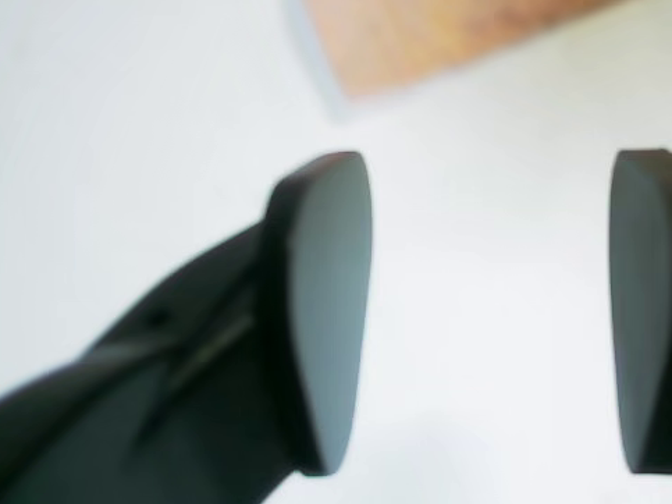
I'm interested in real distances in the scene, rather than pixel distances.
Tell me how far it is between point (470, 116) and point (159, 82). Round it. Approx. 0.09 m.
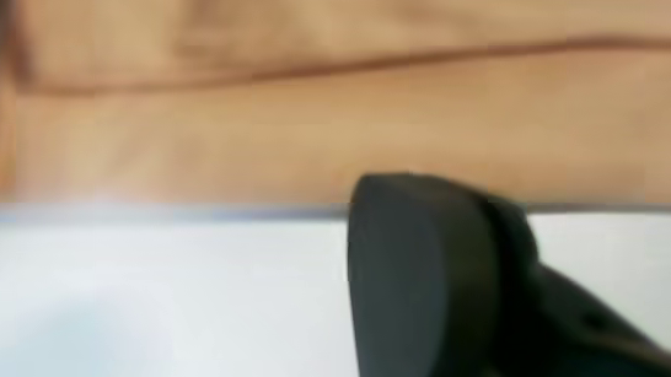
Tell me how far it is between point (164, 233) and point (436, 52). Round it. Approx. 0.09 m.
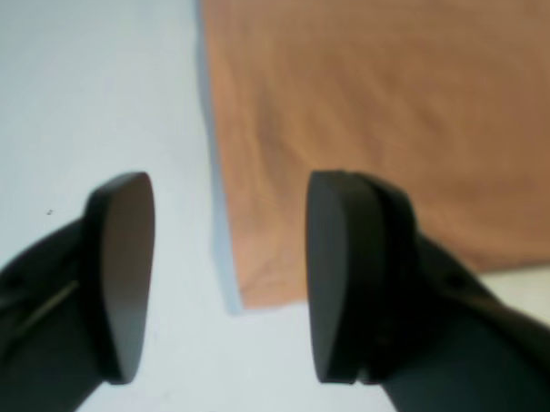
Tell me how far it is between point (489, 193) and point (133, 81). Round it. Approx. 0.20 m.
